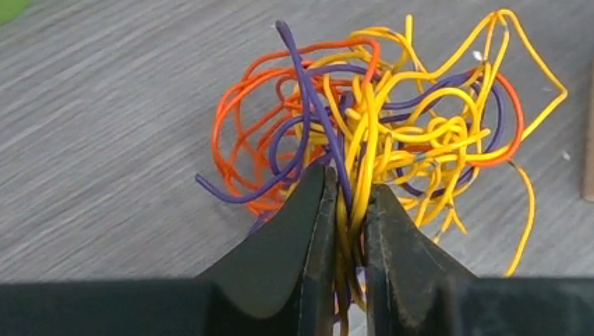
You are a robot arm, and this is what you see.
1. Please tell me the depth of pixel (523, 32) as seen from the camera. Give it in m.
0.281 metres
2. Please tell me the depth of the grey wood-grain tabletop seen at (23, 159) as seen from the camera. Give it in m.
0.237 metres
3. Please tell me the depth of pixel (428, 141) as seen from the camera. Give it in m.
0.154 metres
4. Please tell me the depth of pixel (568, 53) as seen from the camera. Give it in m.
0.283 metres
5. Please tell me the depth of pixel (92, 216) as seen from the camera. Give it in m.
0.235 metres
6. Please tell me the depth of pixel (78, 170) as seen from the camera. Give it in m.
0.239 metres
